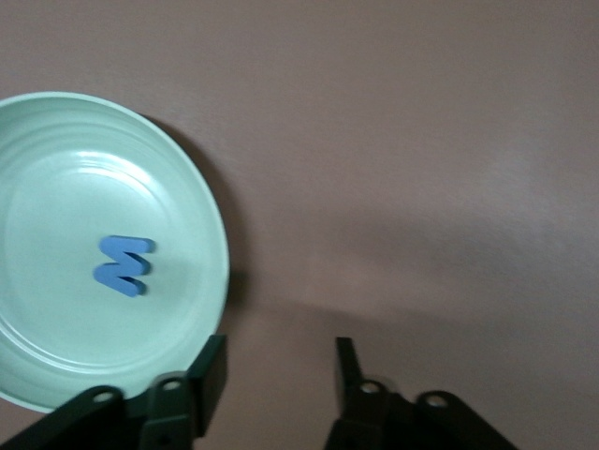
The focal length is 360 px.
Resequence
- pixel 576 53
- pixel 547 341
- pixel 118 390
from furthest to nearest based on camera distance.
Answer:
pixel 547 341, pixel 576 53, pixel 118 390

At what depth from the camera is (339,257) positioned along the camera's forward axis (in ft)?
0.791

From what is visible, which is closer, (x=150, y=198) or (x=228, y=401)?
(x=150, y=198)

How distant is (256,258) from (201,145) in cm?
8.1

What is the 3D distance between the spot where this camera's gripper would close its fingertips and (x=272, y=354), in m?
0.089

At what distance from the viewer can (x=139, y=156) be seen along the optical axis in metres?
0.227

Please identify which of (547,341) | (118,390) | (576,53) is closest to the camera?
(118,390)

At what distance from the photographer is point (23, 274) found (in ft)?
0.793

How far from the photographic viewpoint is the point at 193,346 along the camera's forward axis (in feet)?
0.742

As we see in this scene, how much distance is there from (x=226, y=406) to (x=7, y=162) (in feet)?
0.708

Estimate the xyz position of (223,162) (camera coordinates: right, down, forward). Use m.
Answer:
(-0.051, -0.043, 0.235)

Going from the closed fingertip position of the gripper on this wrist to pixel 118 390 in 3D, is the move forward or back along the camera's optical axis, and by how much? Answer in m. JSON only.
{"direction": "back", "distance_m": 0.048}

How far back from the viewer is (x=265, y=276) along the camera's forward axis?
24.3cm

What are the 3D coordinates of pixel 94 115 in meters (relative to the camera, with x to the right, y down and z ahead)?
(-0.126, -0.068, 0.218)

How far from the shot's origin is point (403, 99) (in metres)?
0.229

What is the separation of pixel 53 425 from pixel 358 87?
22.0 cm

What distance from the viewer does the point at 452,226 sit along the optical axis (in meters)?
0.237

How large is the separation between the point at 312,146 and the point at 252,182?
0.148ft

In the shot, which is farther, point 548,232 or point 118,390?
point 548,232

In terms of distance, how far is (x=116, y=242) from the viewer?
234 millimetres

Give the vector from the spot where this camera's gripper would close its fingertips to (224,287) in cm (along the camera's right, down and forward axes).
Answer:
(-3.6, -2.7, 5.3)

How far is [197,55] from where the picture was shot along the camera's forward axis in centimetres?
22.9

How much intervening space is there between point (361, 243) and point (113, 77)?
0.193 metres

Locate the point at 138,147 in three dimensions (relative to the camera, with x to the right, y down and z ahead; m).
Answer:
(-0.102, -0.051, 0.225)

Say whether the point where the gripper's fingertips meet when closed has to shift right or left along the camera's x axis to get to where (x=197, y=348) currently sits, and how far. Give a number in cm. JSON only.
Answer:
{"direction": "left", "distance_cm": 5.4}

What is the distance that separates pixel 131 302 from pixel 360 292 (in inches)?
6.05
